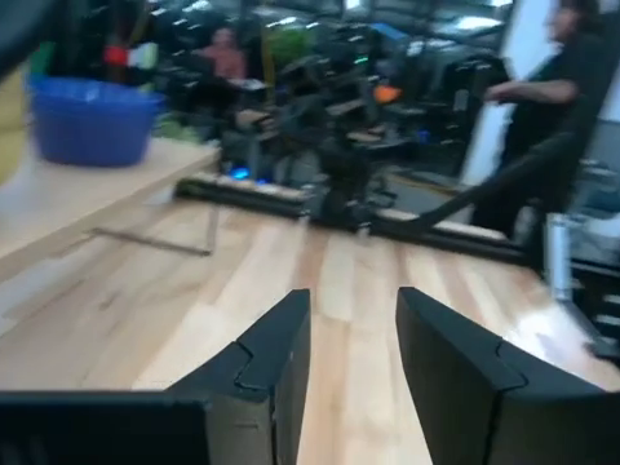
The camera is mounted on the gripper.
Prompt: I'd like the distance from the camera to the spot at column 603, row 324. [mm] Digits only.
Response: 759

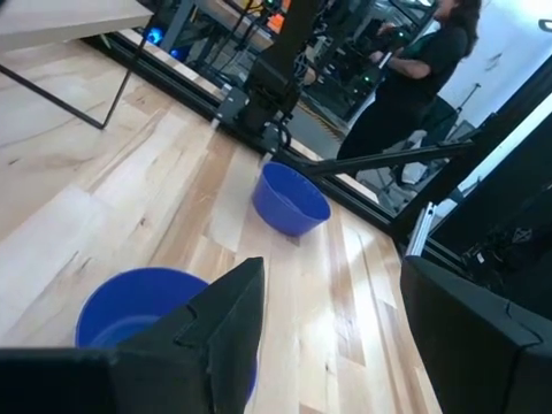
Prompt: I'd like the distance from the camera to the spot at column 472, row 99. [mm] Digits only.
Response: 3714

